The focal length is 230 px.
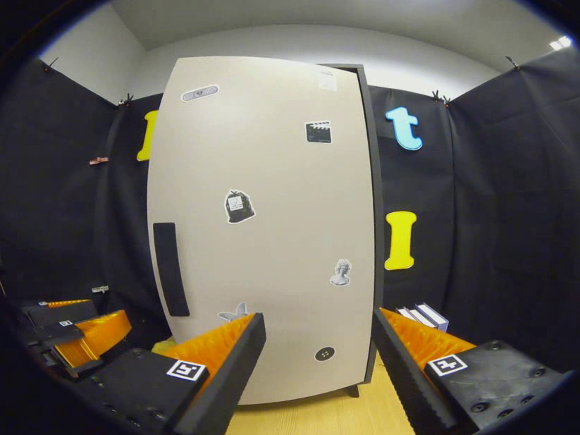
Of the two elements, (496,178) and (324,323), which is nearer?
(324,323)

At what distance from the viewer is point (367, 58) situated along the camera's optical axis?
1.004 metres

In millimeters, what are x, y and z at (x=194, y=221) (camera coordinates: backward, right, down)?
(-302, -136, 6)

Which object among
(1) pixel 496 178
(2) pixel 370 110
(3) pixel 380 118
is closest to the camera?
(2) pixel 370 110

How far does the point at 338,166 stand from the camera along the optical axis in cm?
35.5

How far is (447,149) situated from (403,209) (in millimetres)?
474

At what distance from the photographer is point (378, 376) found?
0.515 meters

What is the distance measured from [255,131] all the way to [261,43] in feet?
4.417

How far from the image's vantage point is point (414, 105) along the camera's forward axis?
37.19 inches

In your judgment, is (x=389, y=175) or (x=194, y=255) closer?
(x=194, y=255)

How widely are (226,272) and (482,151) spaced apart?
3.854ft

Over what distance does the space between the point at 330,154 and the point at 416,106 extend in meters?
1.019

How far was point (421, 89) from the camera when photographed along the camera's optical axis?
968mm

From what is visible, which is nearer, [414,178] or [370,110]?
[370,110]

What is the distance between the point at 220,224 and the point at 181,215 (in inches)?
2.33

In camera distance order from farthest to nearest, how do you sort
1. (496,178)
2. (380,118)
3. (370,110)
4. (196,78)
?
1. (380,118)
2. (496,178)
3. (370,110)
4. (196,78)

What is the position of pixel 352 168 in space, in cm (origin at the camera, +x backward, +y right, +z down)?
(-35.9, 10.3, -9.4)

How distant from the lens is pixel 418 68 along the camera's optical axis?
0.981 m

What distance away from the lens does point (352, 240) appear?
36.0 centimetres

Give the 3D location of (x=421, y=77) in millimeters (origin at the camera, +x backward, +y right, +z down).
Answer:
(-974, 796, -994)

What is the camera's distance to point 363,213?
0.362 meters

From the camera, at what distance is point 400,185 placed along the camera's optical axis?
0.956 m

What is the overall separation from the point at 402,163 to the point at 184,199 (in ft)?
3.226
